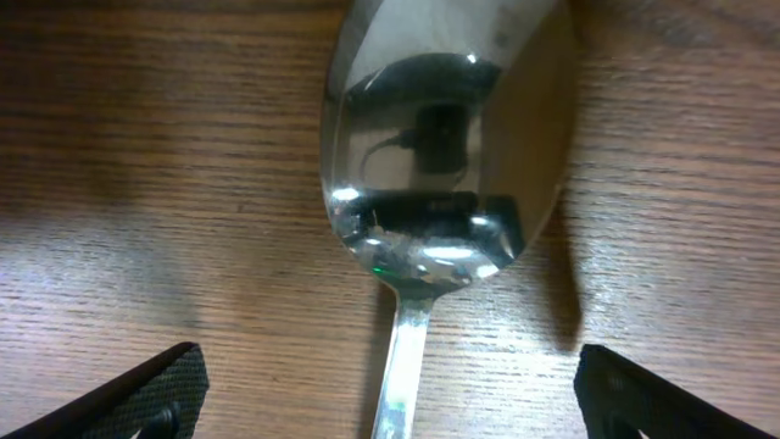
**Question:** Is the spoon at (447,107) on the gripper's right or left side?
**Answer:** Confirmed: right.

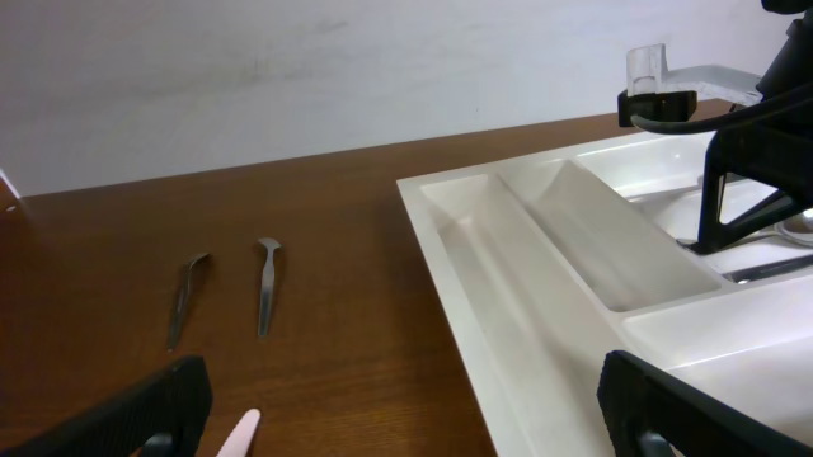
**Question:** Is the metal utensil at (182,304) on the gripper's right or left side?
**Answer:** Confirmed: left.

